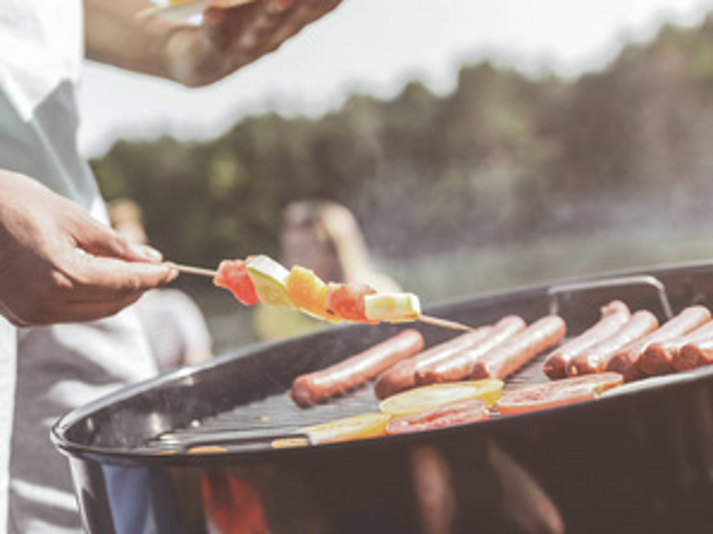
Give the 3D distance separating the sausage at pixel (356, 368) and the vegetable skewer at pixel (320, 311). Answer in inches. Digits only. 4.2
